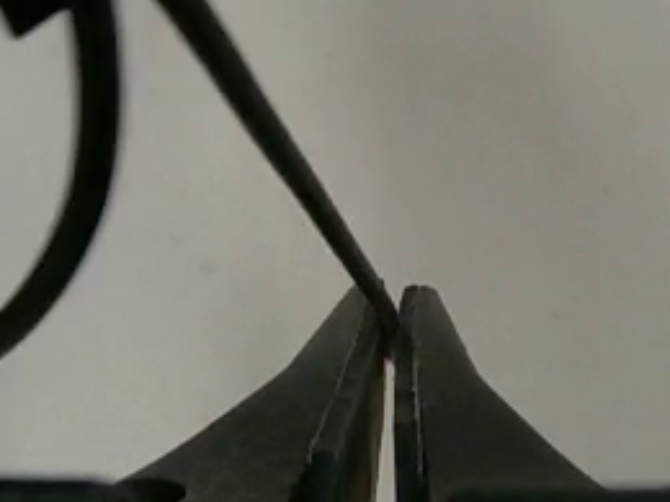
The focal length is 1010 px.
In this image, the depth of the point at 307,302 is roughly 0.426 metres.
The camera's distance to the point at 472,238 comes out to 0.439 metres.
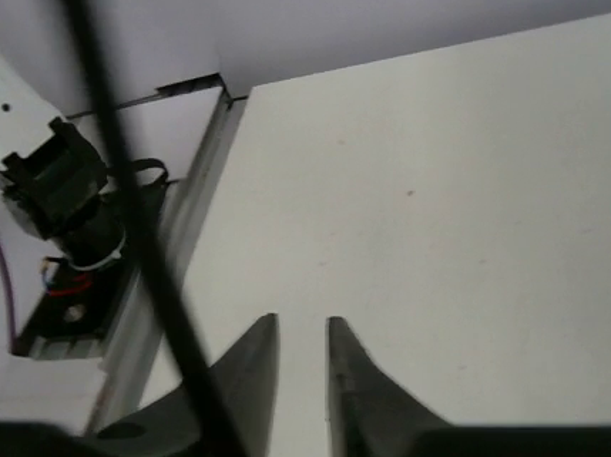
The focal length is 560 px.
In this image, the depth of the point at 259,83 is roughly 0.772 metres.
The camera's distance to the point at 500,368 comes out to 0.352 metres.
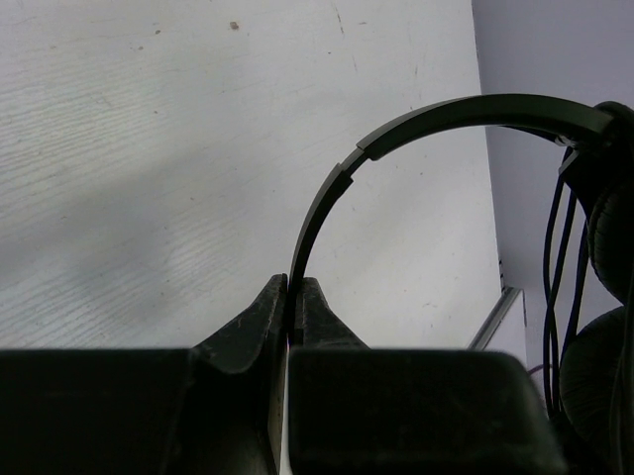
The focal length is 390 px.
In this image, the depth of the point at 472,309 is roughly 0.594 metres.
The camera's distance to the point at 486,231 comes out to 0.608 metres.
